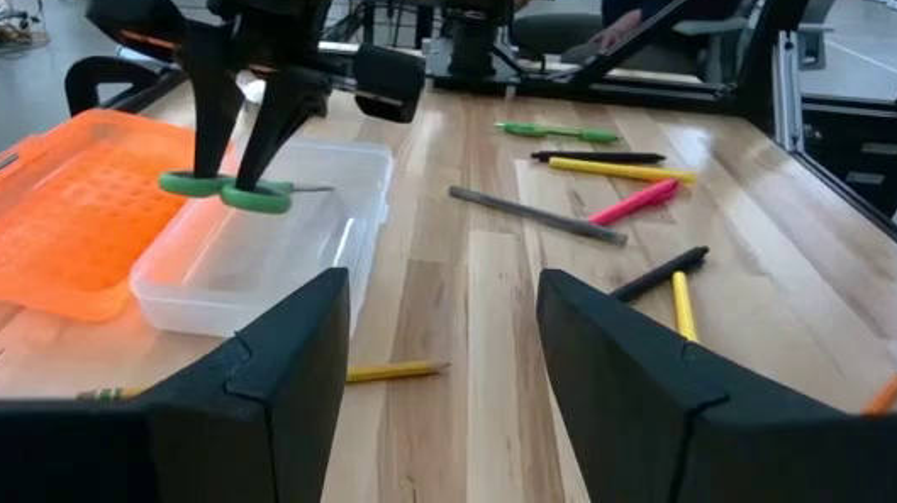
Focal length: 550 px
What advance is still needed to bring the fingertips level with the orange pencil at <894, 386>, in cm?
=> Still 15.9cm.
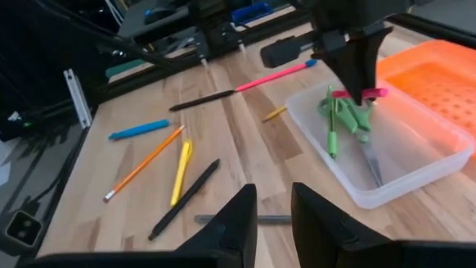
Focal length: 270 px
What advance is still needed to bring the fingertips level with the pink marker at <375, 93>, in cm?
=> Still 19.0cm.
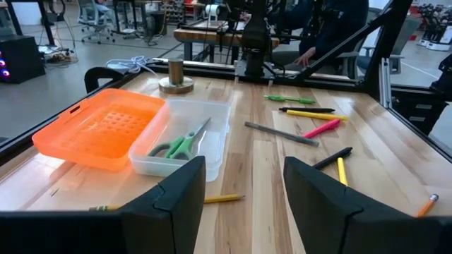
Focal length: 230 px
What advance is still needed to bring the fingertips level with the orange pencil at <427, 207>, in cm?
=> Still 15.8cm.
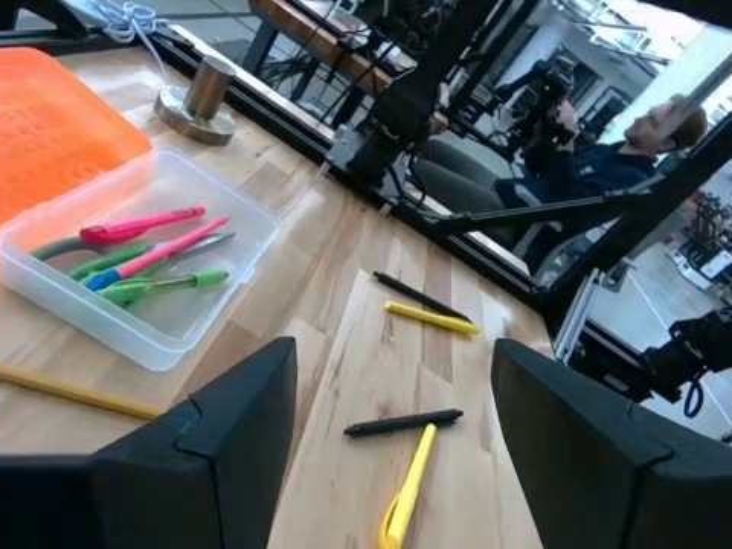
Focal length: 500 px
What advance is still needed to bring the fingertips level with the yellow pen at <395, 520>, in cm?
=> Still 15.5cm.
